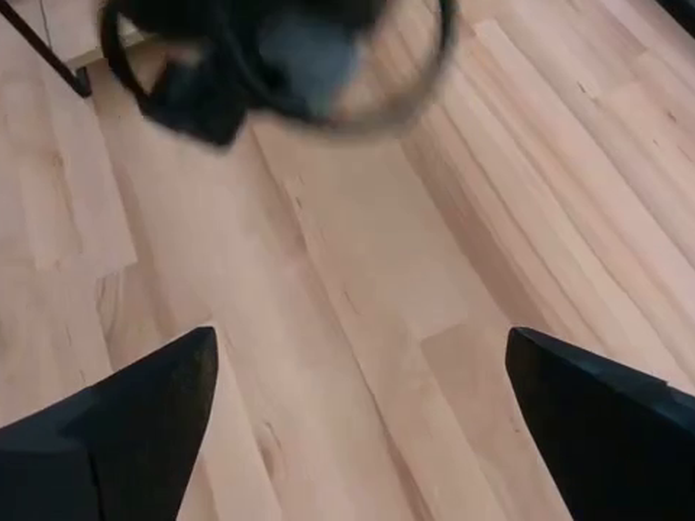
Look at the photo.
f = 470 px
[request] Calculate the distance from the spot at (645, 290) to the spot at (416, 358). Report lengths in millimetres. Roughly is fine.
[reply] 177 millimeters
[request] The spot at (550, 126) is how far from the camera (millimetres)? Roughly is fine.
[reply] 413 millimeters
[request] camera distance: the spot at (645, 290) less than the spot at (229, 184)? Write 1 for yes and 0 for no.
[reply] 1
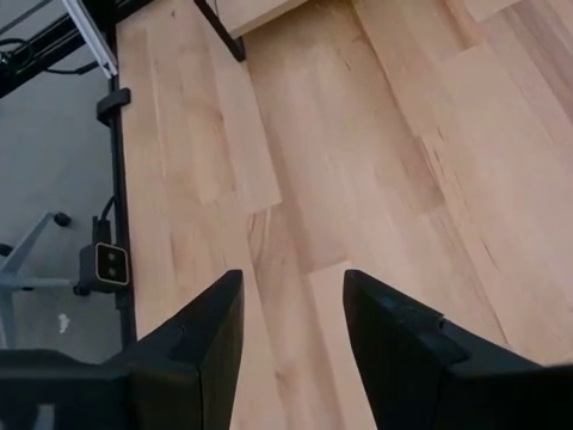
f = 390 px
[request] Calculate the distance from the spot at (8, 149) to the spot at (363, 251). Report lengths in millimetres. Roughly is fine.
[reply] 2388 millimeters
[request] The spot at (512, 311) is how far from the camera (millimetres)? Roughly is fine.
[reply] 299 millimeters
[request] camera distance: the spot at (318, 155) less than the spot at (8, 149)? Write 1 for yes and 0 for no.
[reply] 1
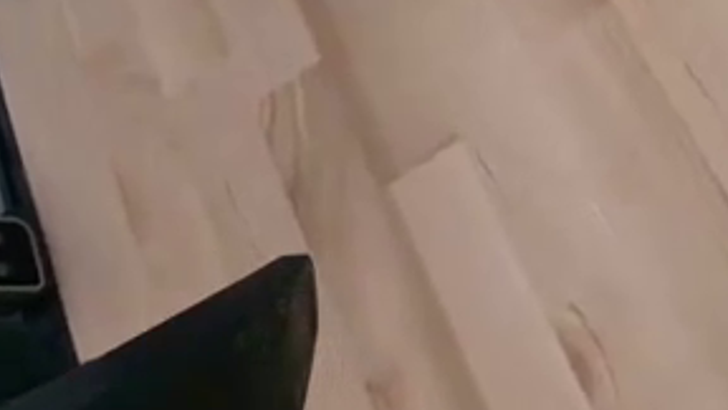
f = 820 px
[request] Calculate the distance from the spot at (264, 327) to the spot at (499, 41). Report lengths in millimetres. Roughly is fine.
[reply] 314 millimeters
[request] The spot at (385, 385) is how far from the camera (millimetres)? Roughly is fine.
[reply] 387 millimeters
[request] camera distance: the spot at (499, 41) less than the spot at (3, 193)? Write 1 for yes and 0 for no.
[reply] 1
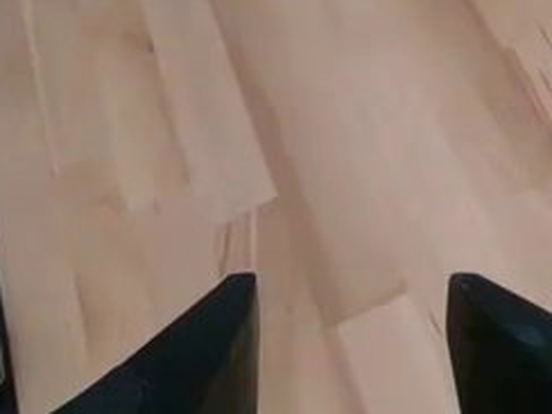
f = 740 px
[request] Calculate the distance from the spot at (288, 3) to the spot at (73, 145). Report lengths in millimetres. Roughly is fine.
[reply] 167 millimeters
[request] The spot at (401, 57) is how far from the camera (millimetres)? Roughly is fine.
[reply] 393 millimeters
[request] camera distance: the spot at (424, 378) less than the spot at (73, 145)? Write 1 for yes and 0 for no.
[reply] 1
